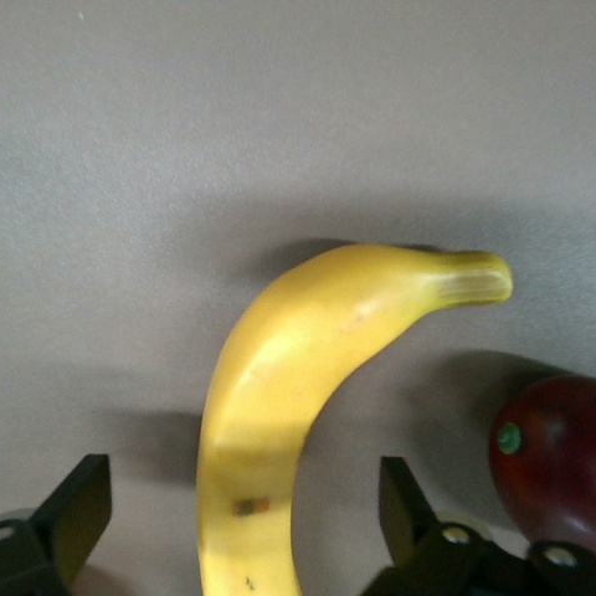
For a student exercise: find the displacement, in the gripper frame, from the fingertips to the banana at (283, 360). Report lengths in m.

right 0.013 / up 0.046 / back 0.015

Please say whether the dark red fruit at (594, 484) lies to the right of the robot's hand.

Yes.

